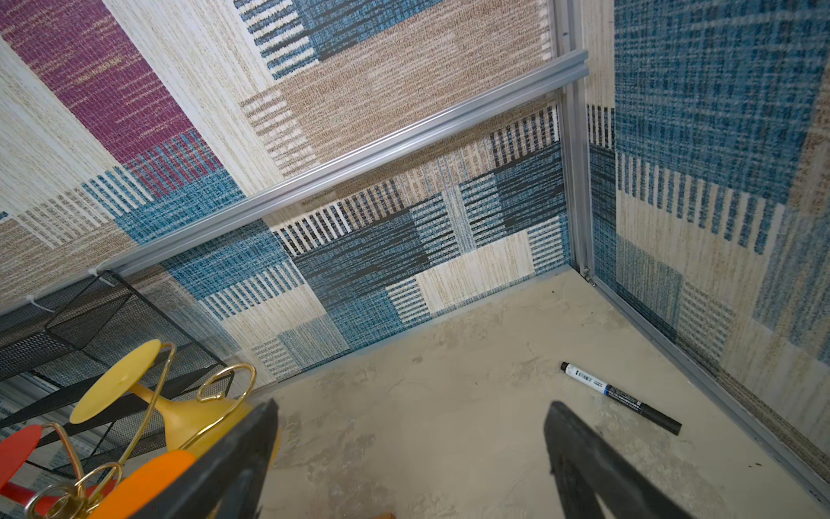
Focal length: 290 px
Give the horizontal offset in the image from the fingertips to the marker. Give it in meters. right by 0.308 m
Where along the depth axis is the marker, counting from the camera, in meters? 0.384 m
